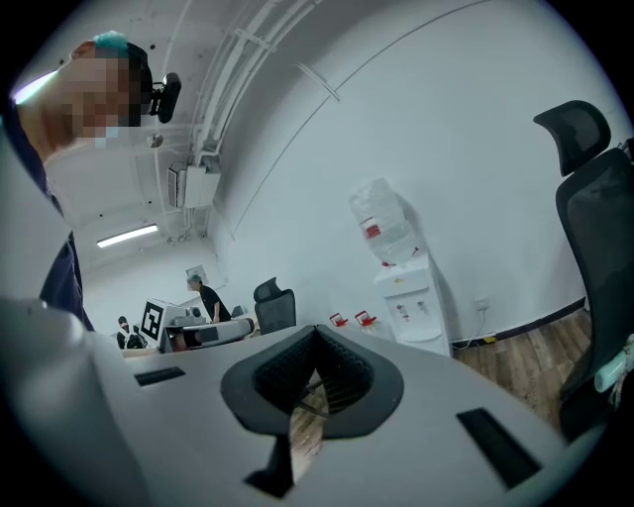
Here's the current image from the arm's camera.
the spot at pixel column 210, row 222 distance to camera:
335 cm
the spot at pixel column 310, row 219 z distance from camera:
133 cm
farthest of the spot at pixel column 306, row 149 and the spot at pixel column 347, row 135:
the spot at pixel column 306, row 149
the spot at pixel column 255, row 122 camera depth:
144 cm
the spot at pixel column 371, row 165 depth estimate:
87 cm
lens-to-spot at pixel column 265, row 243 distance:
189 cm
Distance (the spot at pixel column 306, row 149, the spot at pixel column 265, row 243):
122 cm
